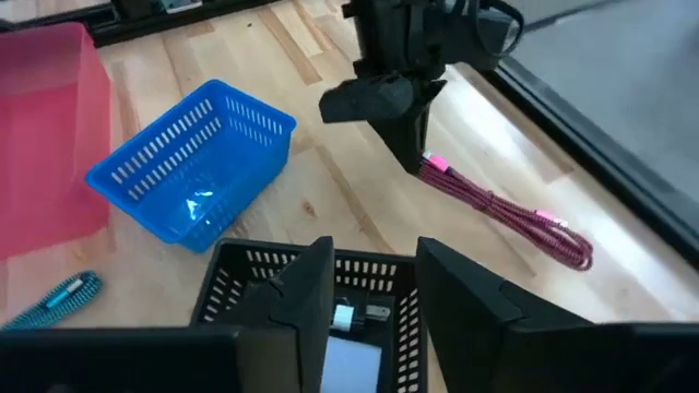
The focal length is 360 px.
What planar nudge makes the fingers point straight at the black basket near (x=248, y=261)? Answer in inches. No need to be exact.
3 inches to the left and 4 inches down
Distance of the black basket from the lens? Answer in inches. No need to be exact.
11 inches
